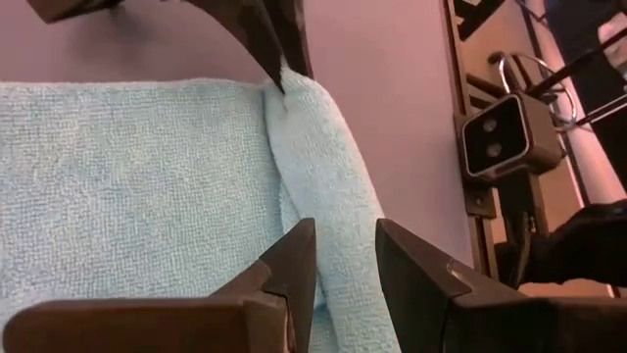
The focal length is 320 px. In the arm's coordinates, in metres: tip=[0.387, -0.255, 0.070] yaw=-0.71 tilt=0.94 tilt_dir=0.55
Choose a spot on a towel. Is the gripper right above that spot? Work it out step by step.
Towel: at (128, 176)
Spot straight below the gripper: (289, 275)
Offset right in the picture ≈ -0.082 m
Offset up in the picture ≈ 0.039 m
Picture right, in the arm's axes = (cos(yaw), sin(yaw)) = (cos(-0.71), sin(-0.71)) = (0.758, -0.652)
Picture up, in the arm's axes = (-sin(yaw), cos(yaw)) = (0.652, 0.758)
Move = offset right × picture right + offset up × picture up = -0.082 × (0.758, -0.652) + 0.039 × (0.652, 0.758) = (-0.037, 0.083) m
Target = tip + move = (0.387, -0.255) + (-0.037, 0.083) = (0.350, -0.172) m
Length of the move = √((-0.037)² + 0.083²) = 0.091 m
Lined up (within 0.02 m)? 0.091 ≥ 0.02, so no
